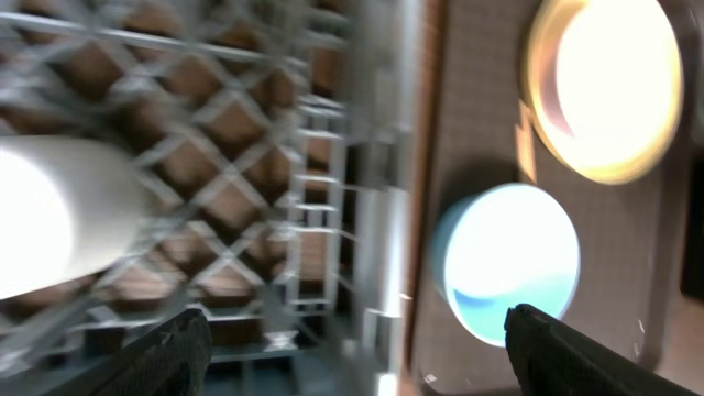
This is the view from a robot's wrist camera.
Input: Estimate how far the yellow plate at x=602, y=59 sits to the left or right of the gripper tips. I need it in cm.
Output: Estimate: 22.7 cm to the right.
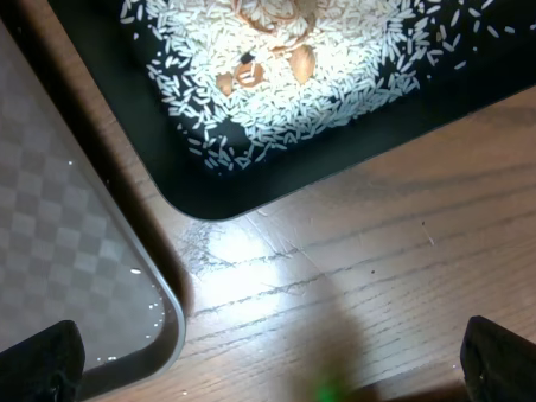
Input: Estimate how far the black tray at x=519, y=59 sits to the left or right of the gripper tips. I need it in cm.
Output: Estimate: 11.8 cm to the right.
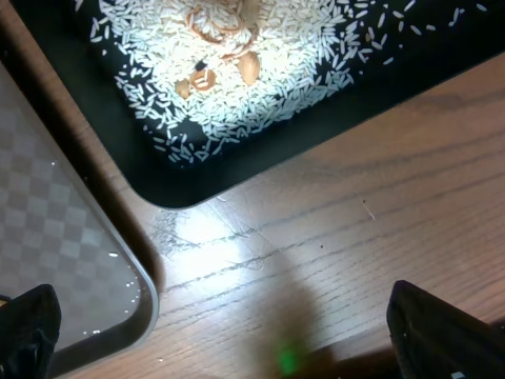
Input: Estimate how far the black tray at x=457, y=47 sits to the left or right of the gripper tips. I need it in cm.
Output: Estimate: 12.3 cm to the right.
